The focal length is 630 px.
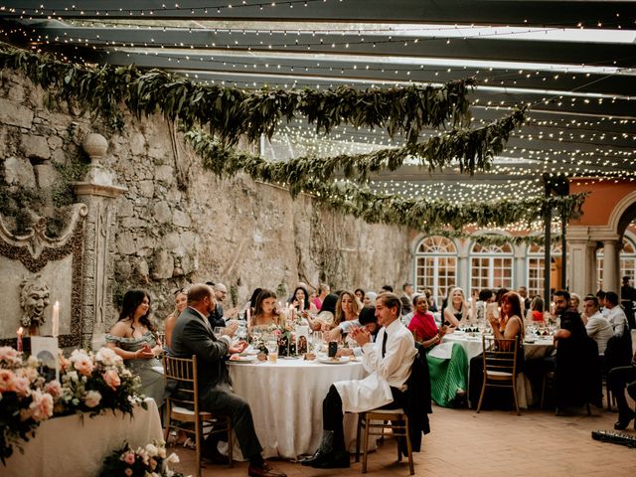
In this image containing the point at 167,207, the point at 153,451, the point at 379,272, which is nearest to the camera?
the point at 153,451

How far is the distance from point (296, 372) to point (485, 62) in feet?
14.5

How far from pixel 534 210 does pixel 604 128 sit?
10.6ft

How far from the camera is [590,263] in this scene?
14078 millimetres

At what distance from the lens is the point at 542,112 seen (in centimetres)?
909

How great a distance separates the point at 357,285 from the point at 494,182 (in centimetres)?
450

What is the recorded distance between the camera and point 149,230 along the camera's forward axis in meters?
8.38

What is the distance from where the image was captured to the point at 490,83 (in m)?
6.91

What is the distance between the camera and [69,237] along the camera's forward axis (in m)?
6.65

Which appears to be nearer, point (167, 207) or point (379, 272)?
point (167, 207)

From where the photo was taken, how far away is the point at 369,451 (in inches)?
207

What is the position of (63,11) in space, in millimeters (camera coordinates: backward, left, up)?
(-6031, 2426, 2161)

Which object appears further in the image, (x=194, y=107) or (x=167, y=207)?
(x=167, y=207)

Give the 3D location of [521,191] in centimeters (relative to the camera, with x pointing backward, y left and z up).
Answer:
(-1731, -555, 129)

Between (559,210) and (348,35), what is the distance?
25.5 feet

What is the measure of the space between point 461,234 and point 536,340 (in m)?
13.5

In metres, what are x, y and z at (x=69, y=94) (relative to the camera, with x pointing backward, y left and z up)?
(-5.75, 2.26, 1.30)

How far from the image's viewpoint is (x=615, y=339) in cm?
743

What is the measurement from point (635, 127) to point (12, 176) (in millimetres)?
8552

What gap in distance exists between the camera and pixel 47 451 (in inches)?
110

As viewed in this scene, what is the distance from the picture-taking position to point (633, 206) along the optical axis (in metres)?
14.2

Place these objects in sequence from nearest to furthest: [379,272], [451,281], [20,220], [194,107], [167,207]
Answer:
[194,107], [20,220], [167,207], [379,272], [451,281]
